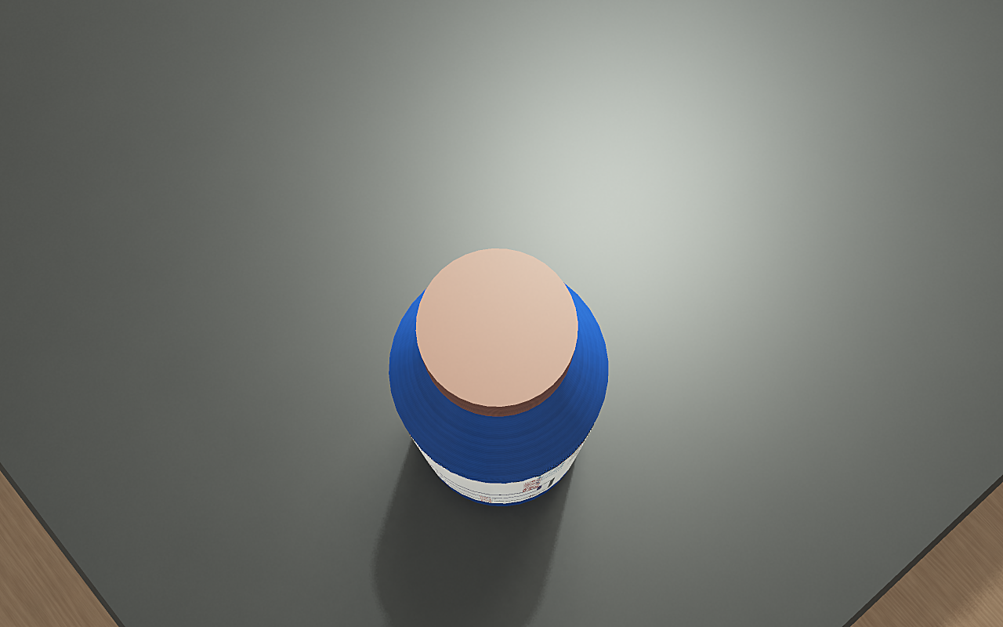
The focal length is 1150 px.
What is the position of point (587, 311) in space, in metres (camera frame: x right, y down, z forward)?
(0.019, 0.000, 0.253)

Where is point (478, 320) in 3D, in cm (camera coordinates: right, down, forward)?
(-0.4, 0.1, 21.3)

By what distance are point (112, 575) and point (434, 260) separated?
0.440 ft

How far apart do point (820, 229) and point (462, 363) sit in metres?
0.188

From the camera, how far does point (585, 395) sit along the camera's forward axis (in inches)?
9.53

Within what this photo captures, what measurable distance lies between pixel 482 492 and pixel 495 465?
5.2 cm

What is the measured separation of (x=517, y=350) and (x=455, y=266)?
2.0cm

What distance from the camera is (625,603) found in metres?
0.336

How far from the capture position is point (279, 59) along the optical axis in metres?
0.375

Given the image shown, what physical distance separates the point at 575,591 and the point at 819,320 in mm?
111

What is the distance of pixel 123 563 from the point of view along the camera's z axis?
339 mm

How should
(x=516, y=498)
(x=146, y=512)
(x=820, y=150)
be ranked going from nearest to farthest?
1. (x=516, y=498)
2. (x=146, y=512)
3. (x=820, y=150)

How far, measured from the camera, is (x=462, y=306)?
21.4 centimetres

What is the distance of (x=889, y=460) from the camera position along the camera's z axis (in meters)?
0.345

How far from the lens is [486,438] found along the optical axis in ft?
0.769

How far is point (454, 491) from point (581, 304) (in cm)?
10.9

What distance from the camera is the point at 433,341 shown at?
21.2cm

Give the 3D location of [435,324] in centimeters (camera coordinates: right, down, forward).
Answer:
(-1.2, 0.2, 21.3)

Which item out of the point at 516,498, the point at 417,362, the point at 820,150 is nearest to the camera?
the point at 417,362

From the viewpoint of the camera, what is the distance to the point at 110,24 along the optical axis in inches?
14.89

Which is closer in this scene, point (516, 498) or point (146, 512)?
point (516, 498)

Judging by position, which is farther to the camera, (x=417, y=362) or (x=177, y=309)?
(x=177, y=309)

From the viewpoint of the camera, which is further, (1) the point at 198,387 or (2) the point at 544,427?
(1) the point at 198,387
